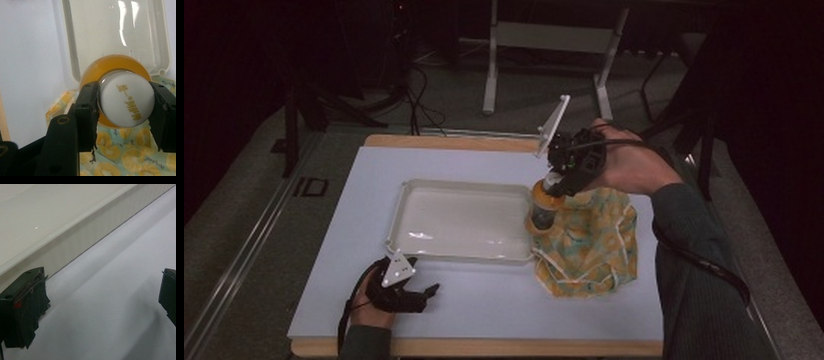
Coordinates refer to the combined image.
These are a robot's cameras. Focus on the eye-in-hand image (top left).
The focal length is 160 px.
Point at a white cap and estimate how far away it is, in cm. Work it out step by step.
Location: (127, 97)
Opposite edges: (127, 70), (127, 127)
Span in pixels = 127 - 70 = 57 px
Physical span: about 3.3 cm
Depth = focal length * physical span / span in pixels = 160 * 3.3 / 57 = 9.3 cm
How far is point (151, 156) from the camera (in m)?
0.290
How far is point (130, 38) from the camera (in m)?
0.351
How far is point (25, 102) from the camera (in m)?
0.322
